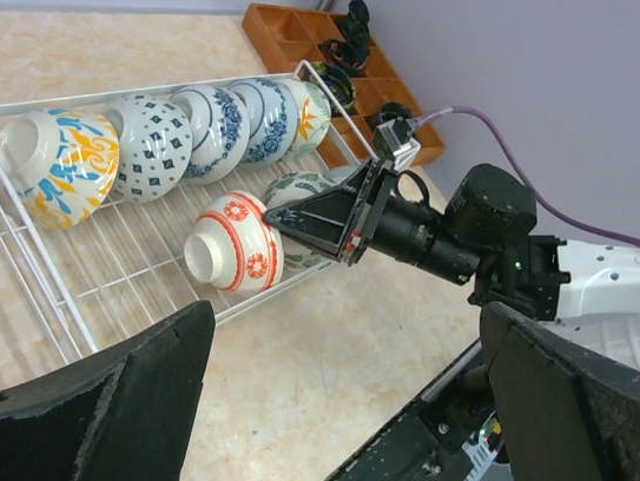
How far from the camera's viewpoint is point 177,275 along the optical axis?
0.54 meters

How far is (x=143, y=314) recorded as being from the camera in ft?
1.65

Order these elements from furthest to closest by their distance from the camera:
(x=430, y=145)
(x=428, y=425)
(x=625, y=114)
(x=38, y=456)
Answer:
(x=430, y=145) > (x=625, y=114) > (x=428, y=425) > (x=38, y=456)

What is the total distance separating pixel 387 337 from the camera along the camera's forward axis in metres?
0.64

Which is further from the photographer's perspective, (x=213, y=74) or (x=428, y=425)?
(x=213, y=74)

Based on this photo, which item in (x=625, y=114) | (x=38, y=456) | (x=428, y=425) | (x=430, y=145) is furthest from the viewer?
(x=430, y=145)

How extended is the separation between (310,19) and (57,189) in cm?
63.3

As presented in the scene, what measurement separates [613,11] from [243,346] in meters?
0.69

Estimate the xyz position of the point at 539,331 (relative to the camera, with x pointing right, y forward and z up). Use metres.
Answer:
(0.054, 0.110, -0.023)

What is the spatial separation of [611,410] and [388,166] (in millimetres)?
370

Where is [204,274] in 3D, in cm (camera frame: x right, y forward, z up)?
(-11.3, 45.8, -3.3)

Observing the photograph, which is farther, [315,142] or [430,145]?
[430,145]

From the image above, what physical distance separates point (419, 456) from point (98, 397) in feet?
1.84

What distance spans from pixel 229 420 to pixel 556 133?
669 millimetres

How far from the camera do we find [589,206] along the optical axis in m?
0.75

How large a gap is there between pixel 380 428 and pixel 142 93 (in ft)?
1.55

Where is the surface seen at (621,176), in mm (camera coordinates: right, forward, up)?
(476, 700, 102)

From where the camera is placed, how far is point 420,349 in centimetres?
65.5

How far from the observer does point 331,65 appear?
2.527ft

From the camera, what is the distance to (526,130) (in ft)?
2.57

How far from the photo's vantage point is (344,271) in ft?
2.18

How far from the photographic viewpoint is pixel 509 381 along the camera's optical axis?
119 mm
